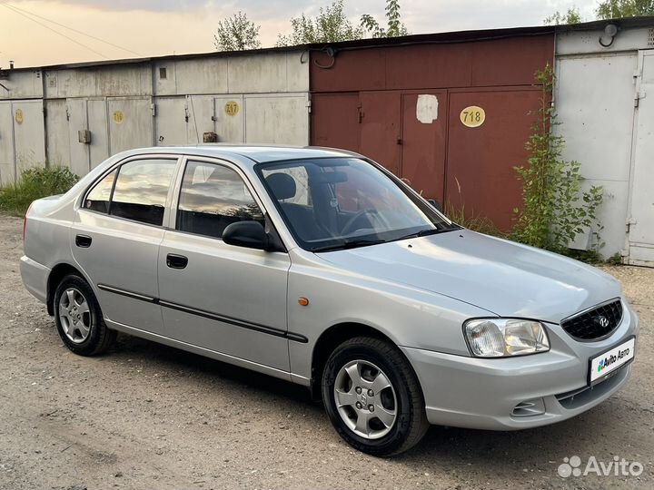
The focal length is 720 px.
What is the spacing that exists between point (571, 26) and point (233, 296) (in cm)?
706

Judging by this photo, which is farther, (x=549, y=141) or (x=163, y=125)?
(x=163, y=125)

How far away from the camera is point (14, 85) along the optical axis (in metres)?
19.0

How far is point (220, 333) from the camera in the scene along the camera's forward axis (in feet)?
15.2

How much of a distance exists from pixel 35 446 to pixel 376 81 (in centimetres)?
894

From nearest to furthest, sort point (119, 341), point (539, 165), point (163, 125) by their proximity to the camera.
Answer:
point (119, 341)
point (539, 165)
point (163, 125)

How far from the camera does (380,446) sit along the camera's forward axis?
3896mm

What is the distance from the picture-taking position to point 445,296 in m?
3.69

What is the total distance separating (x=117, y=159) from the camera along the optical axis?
18.6ft

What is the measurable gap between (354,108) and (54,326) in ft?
23.1

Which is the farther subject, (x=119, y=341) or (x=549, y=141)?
(x=549, y=141)

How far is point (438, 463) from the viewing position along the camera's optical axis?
154 inches

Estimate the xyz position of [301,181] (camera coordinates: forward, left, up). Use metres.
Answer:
(4.76, 0.17, 0.42)

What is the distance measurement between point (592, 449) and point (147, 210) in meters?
3.36

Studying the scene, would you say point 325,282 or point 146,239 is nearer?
point 325,282

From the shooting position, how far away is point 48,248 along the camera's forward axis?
588cm

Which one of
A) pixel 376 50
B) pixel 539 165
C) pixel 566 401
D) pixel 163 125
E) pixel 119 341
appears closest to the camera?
pixel 566 401

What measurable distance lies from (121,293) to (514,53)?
7146mm

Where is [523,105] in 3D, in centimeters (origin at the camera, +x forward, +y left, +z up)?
(1023, -281, 199)

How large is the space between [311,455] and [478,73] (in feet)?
26.0

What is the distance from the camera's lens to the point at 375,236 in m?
4.56

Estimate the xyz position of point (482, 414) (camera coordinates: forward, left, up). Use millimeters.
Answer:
(3562, -775, -843)

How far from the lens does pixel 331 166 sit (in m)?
5.04
